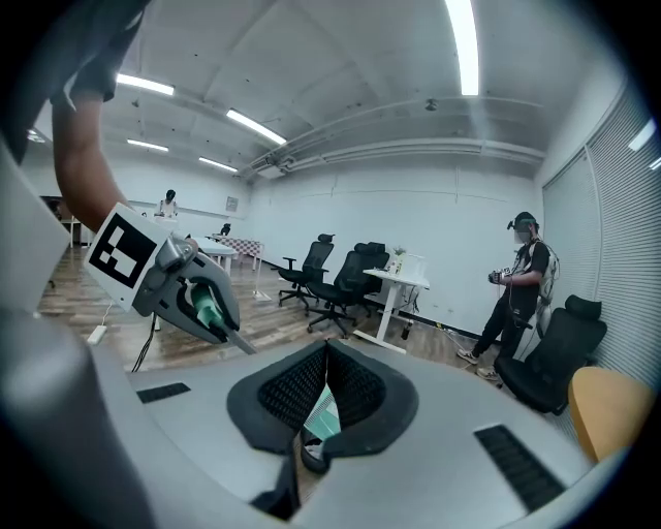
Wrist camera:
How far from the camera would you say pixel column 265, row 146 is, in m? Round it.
about 3.08 meters

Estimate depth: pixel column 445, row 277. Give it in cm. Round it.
about 203 centimeters

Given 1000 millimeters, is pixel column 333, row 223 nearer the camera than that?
no

